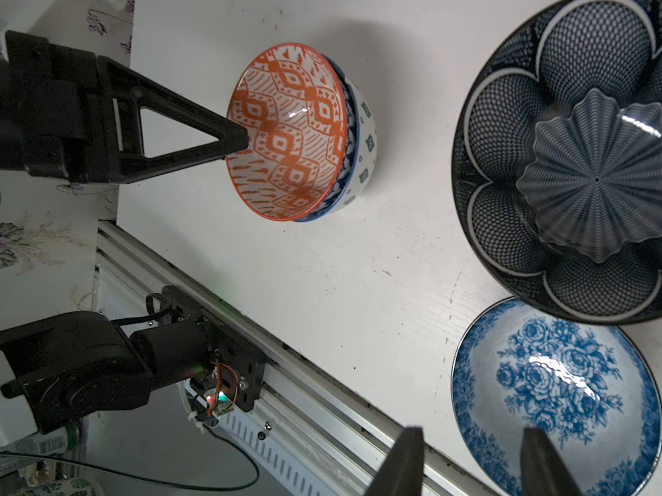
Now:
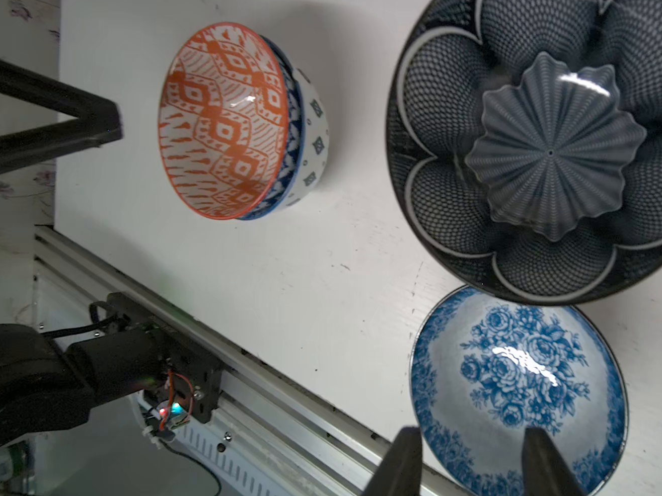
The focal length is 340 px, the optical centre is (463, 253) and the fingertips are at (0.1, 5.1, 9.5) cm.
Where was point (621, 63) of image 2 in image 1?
out of view
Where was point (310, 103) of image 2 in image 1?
[361, 105]
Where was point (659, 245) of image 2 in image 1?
out of view
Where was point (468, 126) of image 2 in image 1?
[522, 154]
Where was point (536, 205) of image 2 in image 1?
[582, 228]
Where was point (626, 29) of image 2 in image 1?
out of view
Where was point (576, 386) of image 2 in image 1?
[609, 398]
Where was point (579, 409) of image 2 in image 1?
[612, 420]
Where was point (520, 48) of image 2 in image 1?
[573, 84]
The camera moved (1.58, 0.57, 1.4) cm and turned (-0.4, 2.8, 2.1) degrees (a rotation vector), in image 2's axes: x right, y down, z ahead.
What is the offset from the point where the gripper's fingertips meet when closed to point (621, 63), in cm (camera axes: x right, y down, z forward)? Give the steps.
Match in image 1: out of view, so can't triangulate
Depth by eye ≈ 13.1 cm
Right of the camera ≈ 6.1 cm
Down from the camera ≈ -6.9 cm
From the fingertips = (right, down, depth) - fingertips = (6.1, -6.9, 13.1) - (0.1, 5.1, 9.5) = (6.0, -12.0, 3.6) cm
Between the fingers? no
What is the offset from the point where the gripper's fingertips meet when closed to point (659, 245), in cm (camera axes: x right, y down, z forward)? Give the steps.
Match in image 1: out of view, so can't triangulate
Depth by eye ≈ 10.7 cm
Right of the camera = (x - centre x) × depth / focal length = (659 - 463) × 10.7 / 340 = 6.2 cm
Down from the camera = (y - centre y) × depth / focal length = (245 - 253) × 10.7 / 340 = -0.3 cm
From the fingertips = (right, down, depth) - fingertips = (6.2, -0.3, 10.7) - (0.1, 5.1, 9.5) = (6.1, -5.4, 1.2) cm
Between the fingers? no
